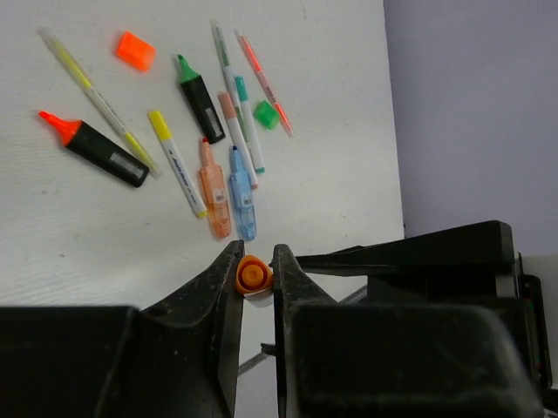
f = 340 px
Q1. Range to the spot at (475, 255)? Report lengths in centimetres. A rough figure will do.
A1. 17

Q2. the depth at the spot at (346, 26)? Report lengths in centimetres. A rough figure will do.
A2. 60

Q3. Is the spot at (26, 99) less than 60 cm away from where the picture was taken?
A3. yes

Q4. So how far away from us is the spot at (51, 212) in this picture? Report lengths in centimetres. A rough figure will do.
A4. 29

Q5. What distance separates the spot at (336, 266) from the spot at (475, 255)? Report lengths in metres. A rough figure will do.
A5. 0.07

